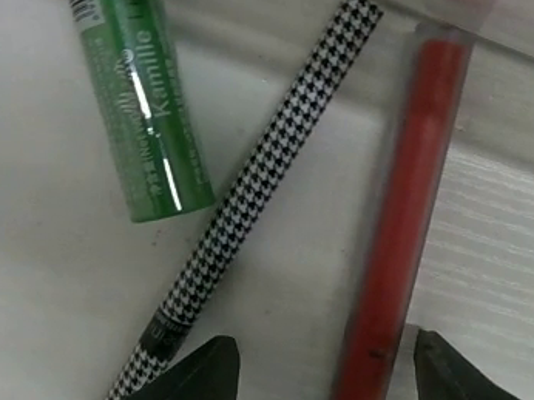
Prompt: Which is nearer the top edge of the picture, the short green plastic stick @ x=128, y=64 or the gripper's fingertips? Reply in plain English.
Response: The short green plastic stick @ x=128, y=64 is nearer the top of the picture than the gripper's fingertips.

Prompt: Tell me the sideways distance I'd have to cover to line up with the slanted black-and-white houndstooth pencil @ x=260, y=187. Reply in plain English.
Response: Should be 15mm to the left.

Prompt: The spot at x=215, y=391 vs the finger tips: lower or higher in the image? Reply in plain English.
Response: In the image, the spot at x=215, y=391 appears lower than the finger tips.

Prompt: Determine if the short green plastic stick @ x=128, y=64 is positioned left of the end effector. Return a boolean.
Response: true

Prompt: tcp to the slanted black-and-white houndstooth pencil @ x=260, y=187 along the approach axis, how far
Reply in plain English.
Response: 23mm more.

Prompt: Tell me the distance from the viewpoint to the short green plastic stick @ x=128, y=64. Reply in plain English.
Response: It's about 124mm away.

